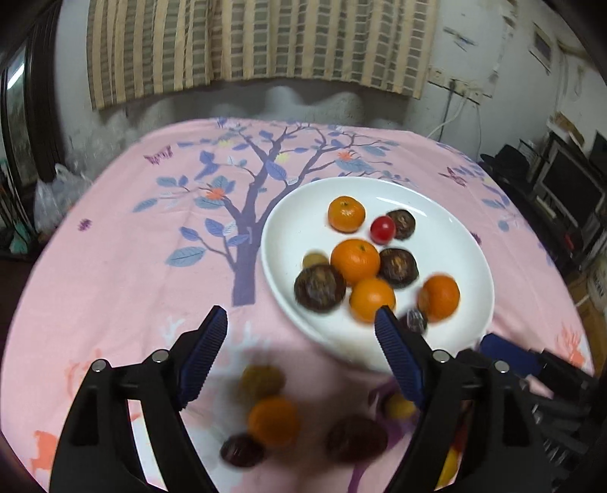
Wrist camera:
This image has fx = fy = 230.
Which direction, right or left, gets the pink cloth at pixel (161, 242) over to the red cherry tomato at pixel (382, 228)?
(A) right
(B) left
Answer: (A)
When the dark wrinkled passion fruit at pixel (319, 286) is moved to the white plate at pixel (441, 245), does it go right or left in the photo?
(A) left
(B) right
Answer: (B)
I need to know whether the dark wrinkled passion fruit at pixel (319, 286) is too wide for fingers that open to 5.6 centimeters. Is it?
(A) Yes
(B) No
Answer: (B)
